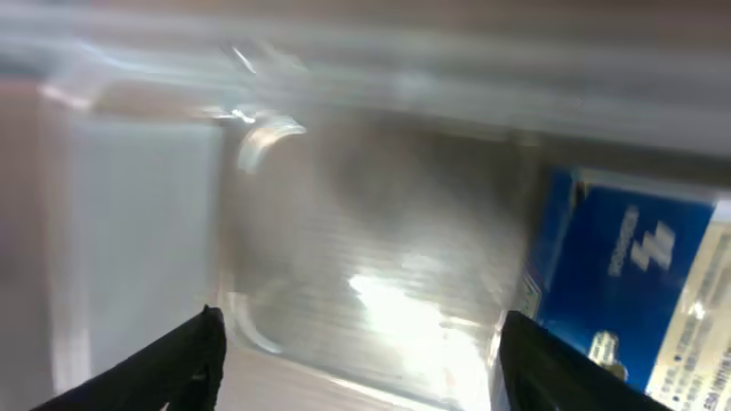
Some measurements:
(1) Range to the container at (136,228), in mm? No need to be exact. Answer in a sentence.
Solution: The depth is 175 mm.
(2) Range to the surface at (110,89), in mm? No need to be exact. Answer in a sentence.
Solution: The depth is 165 mm.
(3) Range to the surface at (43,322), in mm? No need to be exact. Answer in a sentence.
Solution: The depth is 206 mm.
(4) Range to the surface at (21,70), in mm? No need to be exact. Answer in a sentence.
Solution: The depth is 177 mm.
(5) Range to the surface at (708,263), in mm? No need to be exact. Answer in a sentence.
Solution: The depth is 92 mm.
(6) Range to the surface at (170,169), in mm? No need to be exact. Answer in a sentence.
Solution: The depth is 163 mm.
